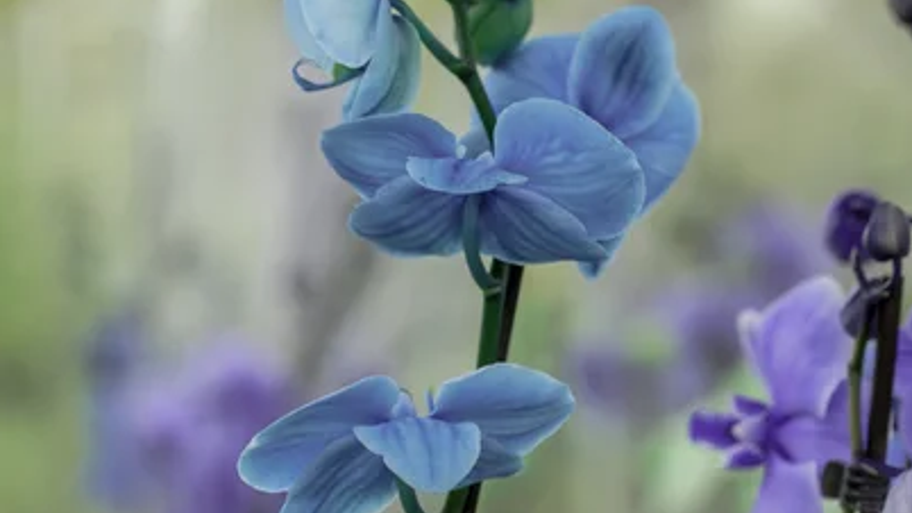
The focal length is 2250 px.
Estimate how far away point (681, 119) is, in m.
0.598
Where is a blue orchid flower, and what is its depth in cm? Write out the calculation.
Position in the image: (398, 446)
Edge pixels: (248, 484), (572, 396)
Size in the image = sqrt((572 - 248)**2 + (484 - 396)**2) = 336 px
True size ~ 7.8 cm
Distance from the camera = focal length * true size / size in the image = 2250 * 7.8 / 336 = 52.2 cm
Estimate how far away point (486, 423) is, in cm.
52.6
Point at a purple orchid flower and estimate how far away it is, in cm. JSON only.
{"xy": [786, 430], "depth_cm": 64.3}
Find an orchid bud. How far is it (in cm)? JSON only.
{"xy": [497, 19], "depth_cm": 58.5}
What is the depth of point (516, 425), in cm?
52.6
